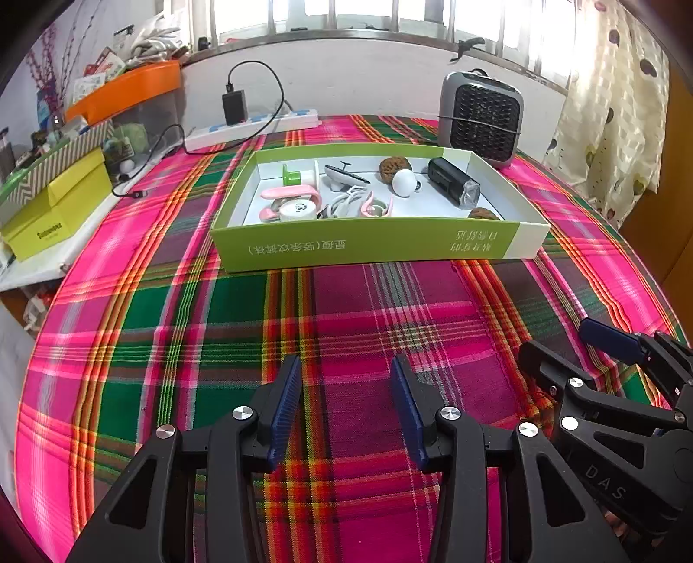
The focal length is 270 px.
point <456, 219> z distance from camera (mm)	150
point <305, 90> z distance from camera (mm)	469
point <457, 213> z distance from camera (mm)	217
